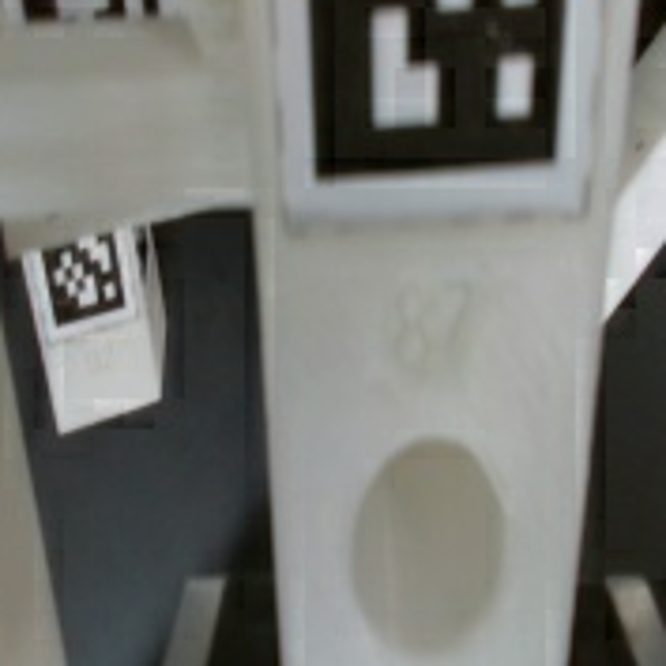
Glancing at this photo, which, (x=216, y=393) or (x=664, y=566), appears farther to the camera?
(x=664, y=566)

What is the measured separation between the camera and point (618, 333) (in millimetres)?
244

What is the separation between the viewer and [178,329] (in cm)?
22.1

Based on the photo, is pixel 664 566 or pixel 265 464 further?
pixel 664 566

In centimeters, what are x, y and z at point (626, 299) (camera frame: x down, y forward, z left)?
(-0.8, 24.0, -12.2)

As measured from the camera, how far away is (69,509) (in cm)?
23.5

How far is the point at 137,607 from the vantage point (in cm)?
25.1

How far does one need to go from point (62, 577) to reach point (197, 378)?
73 mm

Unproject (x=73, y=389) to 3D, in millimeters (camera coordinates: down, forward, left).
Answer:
(9, 177, 74)

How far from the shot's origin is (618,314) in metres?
0.242

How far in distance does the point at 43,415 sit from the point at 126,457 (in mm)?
29

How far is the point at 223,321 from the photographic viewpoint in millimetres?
222

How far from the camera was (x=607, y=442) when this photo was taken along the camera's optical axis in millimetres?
259

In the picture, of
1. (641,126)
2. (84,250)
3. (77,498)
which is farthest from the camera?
(77,498)

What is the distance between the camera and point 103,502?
0.236 meters

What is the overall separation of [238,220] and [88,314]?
0.183 feet

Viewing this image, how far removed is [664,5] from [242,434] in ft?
0.595

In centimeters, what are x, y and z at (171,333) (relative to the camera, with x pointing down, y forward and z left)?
(0.0, 22.1, 5.9)

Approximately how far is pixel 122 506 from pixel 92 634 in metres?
0.038

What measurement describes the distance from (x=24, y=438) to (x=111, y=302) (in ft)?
0.244

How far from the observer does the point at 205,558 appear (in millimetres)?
249

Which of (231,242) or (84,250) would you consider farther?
(231,242)

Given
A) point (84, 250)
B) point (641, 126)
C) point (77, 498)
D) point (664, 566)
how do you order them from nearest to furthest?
point (84, 250) < point (641, 126) < point (77, 498) < point (664, 566)
